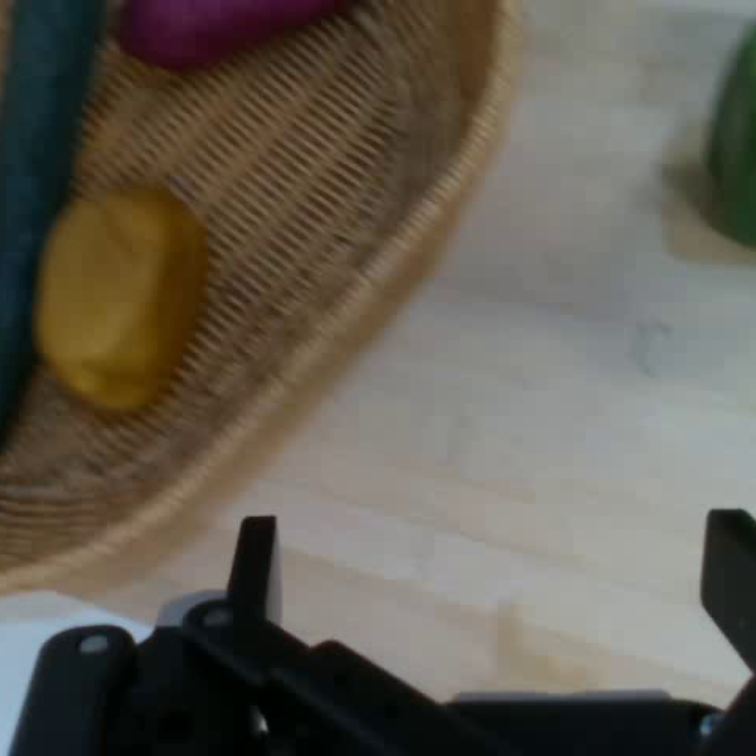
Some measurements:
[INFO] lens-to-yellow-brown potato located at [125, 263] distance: 353 millimetres
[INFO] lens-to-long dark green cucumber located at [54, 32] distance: 377 millimetres
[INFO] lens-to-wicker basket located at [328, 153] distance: 410 millimetres
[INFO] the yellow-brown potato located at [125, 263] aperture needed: 61 millimetres
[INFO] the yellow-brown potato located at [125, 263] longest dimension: 86 millimetres
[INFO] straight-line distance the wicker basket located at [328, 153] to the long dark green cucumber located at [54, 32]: 120 millimetres
